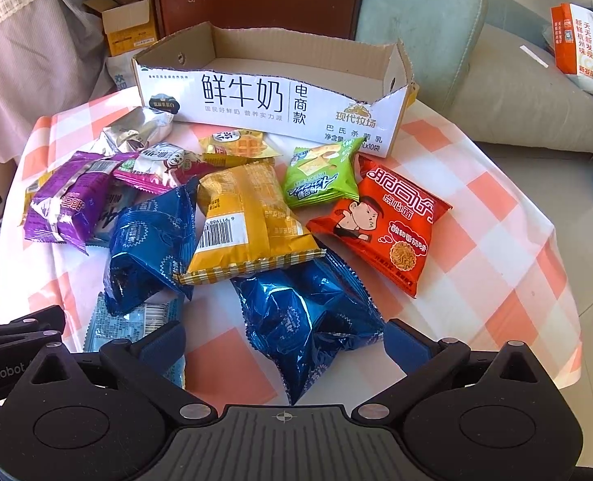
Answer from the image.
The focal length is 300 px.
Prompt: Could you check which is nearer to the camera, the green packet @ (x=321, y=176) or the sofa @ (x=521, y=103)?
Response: green packet

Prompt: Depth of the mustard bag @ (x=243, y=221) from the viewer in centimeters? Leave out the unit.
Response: 17.3

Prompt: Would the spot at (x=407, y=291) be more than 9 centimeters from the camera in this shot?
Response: Yep.

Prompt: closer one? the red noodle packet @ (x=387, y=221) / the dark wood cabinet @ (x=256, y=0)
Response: red noodle packet

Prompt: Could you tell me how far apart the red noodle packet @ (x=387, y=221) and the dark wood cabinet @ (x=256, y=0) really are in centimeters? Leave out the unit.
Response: 57.1

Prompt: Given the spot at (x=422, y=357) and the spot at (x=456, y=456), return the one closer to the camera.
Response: spot at (x=456, y=456)

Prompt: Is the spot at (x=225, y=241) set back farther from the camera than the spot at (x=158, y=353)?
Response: Yep.

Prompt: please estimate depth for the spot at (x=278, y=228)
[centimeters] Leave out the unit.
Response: 18.0

